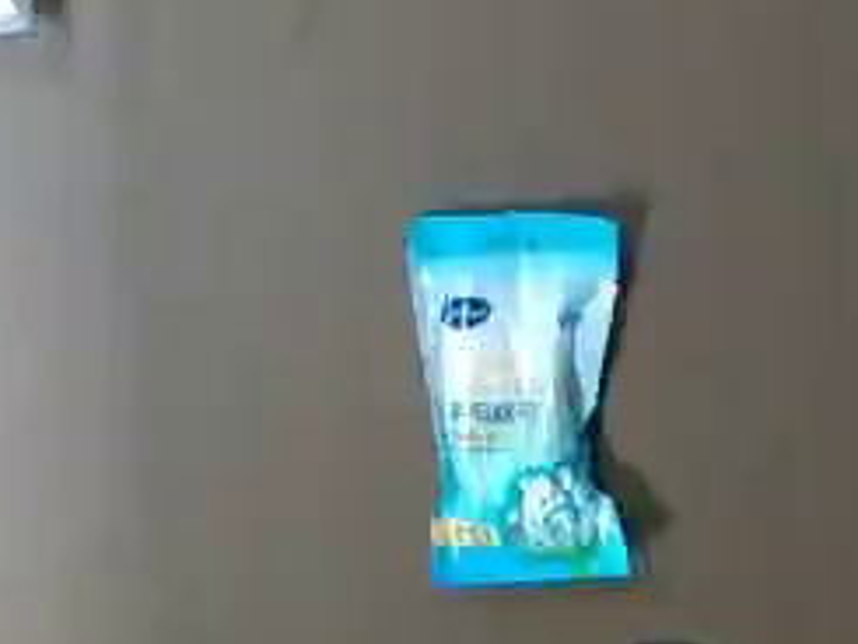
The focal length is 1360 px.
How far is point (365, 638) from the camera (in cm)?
64.8
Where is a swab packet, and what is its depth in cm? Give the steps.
Location: (516, 288)
Edges: (513, 210), (529, 581)
Size in pixels = √((529 - 513)² + (581 - 210)²) = 371 px
True size ≈ 17.3 cm
Depth = focal length · true size / size in pixels = 1360 · 17.3 / 371 = 63.4 cm
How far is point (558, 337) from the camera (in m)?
0.61
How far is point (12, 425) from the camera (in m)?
0.63
